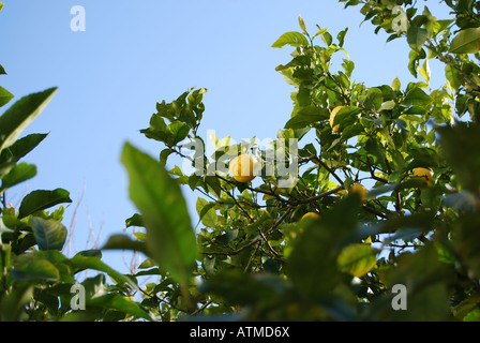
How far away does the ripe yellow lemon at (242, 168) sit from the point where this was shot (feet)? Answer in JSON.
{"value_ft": 4.6}
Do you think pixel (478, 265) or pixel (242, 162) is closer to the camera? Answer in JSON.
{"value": "pixel (478, 265)"}
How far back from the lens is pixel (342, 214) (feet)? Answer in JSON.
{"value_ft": 1.8}
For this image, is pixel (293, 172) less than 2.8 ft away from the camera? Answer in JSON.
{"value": false}
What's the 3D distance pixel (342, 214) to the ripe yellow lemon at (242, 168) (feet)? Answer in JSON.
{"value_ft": 2.8}
